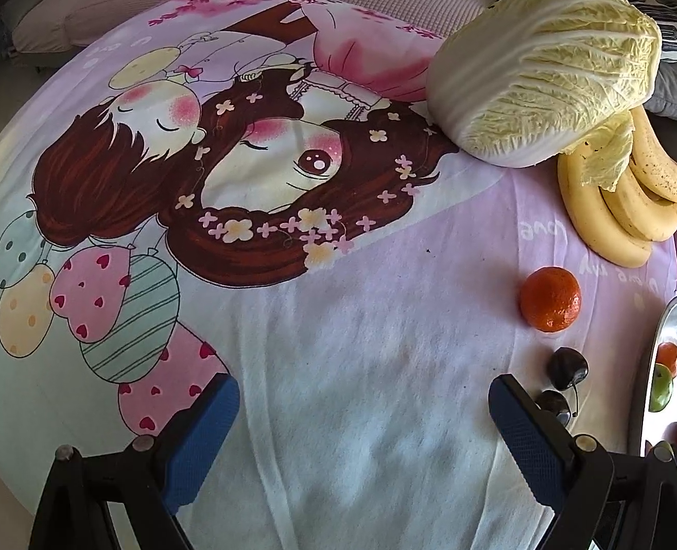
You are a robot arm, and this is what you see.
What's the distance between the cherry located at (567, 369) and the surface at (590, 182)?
0.116 m

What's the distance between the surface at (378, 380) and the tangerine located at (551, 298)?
0.104 m

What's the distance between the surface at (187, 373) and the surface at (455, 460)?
0.142 m

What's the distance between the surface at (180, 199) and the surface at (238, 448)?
0.139 m

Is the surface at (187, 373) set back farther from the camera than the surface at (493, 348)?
nope

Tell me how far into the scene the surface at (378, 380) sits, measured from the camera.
0.146 m

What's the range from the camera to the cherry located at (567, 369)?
0.146 m

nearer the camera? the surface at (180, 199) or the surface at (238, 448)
the surface at (238, 448)

